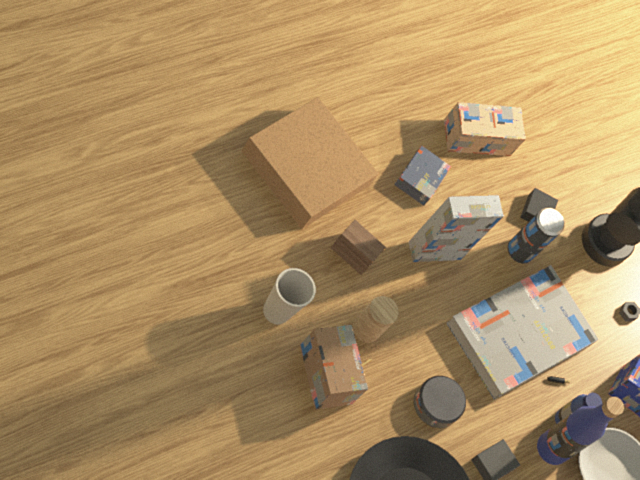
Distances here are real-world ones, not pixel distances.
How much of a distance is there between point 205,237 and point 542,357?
62.2cm

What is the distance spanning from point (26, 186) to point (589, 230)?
1021 millimetres

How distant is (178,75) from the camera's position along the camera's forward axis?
9.636 feet

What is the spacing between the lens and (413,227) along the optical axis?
2963mm

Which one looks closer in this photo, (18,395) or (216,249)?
(18,395)

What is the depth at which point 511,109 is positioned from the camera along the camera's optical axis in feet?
10.010

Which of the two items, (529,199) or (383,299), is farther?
(529,199)

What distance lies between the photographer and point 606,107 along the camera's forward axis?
321.4 cm

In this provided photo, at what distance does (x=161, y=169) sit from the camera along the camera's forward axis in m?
2.850

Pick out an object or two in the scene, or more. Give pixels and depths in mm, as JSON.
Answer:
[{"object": "bottle", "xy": [577, 431], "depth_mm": 2736}, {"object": "box", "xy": [333, 366], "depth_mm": 2711}]

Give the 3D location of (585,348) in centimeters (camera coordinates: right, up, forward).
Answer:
(47.3, -19.3, 297.0)

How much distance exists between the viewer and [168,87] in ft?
9.581

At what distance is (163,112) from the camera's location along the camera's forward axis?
2897 millimetres

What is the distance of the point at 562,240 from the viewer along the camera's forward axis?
3054 mm

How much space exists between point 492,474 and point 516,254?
1.381ft

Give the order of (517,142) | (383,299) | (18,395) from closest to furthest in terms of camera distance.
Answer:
(18,395), (383,299), (517,142)

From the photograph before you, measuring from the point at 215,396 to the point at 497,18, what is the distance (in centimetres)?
99.2

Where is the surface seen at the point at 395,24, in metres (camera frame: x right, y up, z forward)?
(0.142, 0.405, 3.134)
